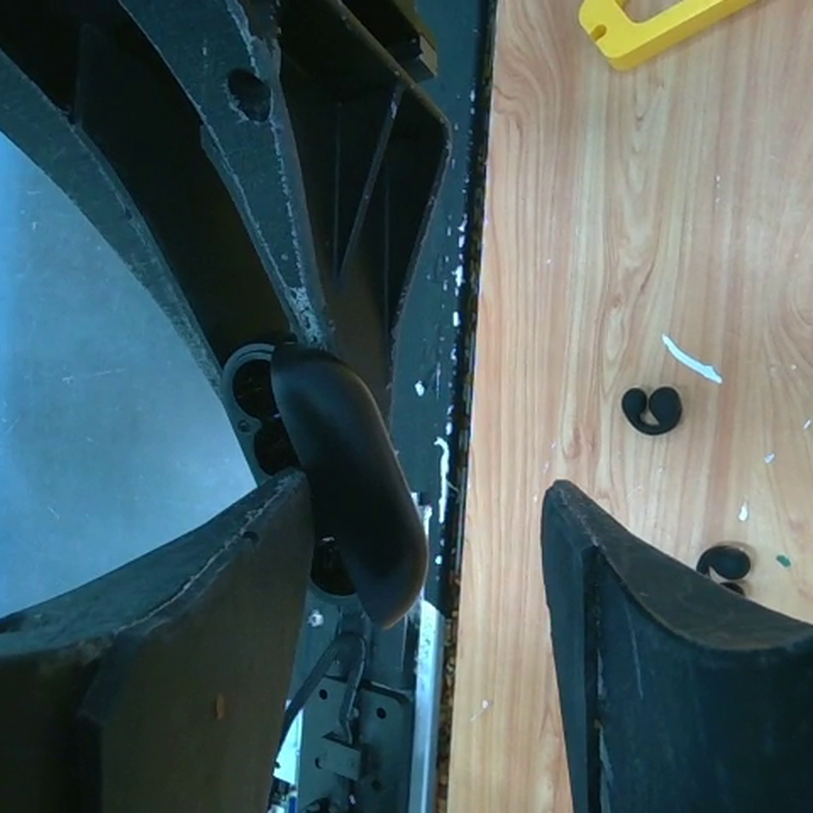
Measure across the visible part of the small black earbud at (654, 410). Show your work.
Real size ≈ 2.5 cm
Endpoints: (624, 412), (681, 409)
Size in the image = √((681 - 624)² + (412 - 409)²) = 57 px
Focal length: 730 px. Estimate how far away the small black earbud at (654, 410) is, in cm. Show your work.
Distance from the camera = focal length × real size / size in the image = 730 × 2.5 / 57 = 32.0 cm
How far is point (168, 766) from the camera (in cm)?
7.3
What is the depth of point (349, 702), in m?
0.41
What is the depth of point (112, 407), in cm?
52.1
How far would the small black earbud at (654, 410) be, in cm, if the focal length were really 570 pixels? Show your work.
Distance from the camera = focal length × real size / size in the image = 570 × 2.5 / 57 = 25.0 cm
